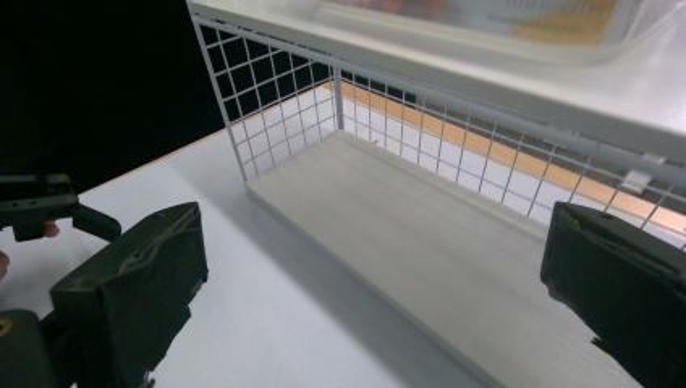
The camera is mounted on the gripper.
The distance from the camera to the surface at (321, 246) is 32.3 cm.
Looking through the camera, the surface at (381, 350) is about 26.0 cm away.
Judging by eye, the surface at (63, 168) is 105.8 cm from the camera.
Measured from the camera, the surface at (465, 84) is 13.9 cm away.
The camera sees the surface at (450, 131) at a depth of 47.0 cm.
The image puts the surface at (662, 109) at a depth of 10.8 cm.
